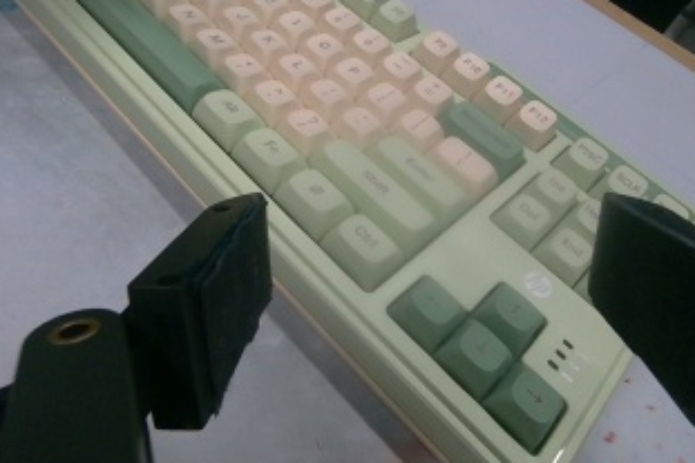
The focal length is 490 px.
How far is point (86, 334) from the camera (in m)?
0.07
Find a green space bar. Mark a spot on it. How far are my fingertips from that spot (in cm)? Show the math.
Where the fingertips would meet: pixel (430, 238), depth ≈ 11.2 cm
Green space bar: pixel (168, 59), depth ≈ 18.2 cm
Forward = object depth - fingertip depth = 18.2 - 11.2 = 7.0 cm
Right of the fingertips ≈ -9.3 cm
Down from the fingertips ≈ -6.3 cm
Total distance = √(forward² + right² + down²) = √(7.0² + (-9.3)² + (-6.3)²) = 13.2 cm
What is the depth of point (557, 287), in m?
0.17
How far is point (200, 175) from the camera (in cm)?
16.7
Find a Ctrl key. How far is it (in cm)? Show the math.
Position in the image: (358, 244)
Edges: (339, 226), (388, 275)
Span in pixels = √((388 - 339)² + (275 - 226)²) = 69 px
True span ≈ 2.2 cm
Depth = focal length × true span / span in pixels = 490 × 2.2 / 69 = 15.6 cm
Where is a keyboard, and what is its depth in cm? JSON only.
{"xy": [280, 77], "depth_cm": 19.6}
